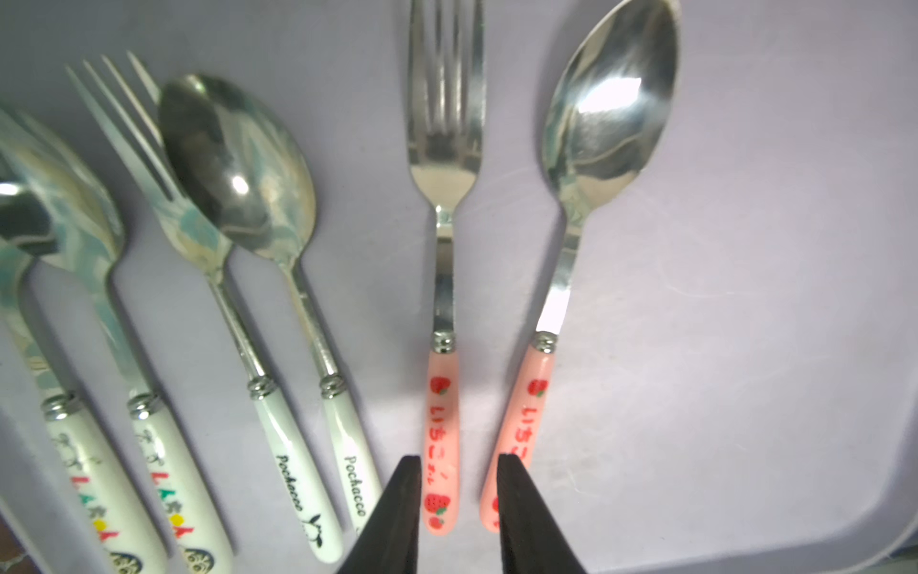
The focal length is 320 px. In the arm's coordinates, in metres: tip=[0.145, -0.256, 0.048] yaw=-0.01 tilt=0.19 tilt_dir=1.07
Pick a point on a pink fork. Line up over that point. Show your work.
Pink fork: pixel (444, 248)
Going straight down, the gripper lands at: (452, 410)
Gap right in the picture ≈ -0.002 m
Gap up in the picture ≈ 0.055 m
Picture right, in the arm's axes = (cos(yaw), sin(yaw)) = (cos(-0.01), sin(-0.01)) = (1.000, -0.010)
Picture up, in the arm's axes = (-sin(yaw), cos(yaw)) = (0.010, 1.000)
Move = gap right * picture right + gap up * picture up = -0.002 * (1.000, -0.010) + 0.055 * (0.010, 1.000) = (-0.001, 0.055) m
Target = tip + move = (0.145, -0.256) + (-0.001, 0.055) = (0.144, -0.201) m
Length of the move = sqrt((-0.001)^2 + 0.055^2) = 0.055 m
Lined up before moving (within 0.02 m)? 0.055 >= 0.02, so no
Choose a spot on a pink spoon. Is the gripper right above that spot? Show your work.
Pink spoon: pixel (567, 268)
Going straight down, the gripper lands at: (452, 410)
Gap right in the picture ≈ 0.043 m
Gap up in the picture ≈ 0.047 m
Picture right, in the arm's axes = (cos(yaw), sin(yaw)) = (cos(-0.01), sin(-0.01)) = (1.000, -0.010)
Picture up, in the arm's axes = (-sin(yaw), cos(yaw)) = (0.010, 1.000)
Move = gap right * picture right + gap up * picture up = 0.043 * (1.000, -0.010) + 0.047 * (0.010, 1.000) = (0.043, 0.047) m
Target = tip + move = (0.145, -0.256) + (0.043, 0.047) = (0.188, -0.209) m
Length of the move = sqrt(0.043^2 + 0.047^2) = 0.064 m
Lined up (within 0.02 m)? 0.064 >= 0.02, so no
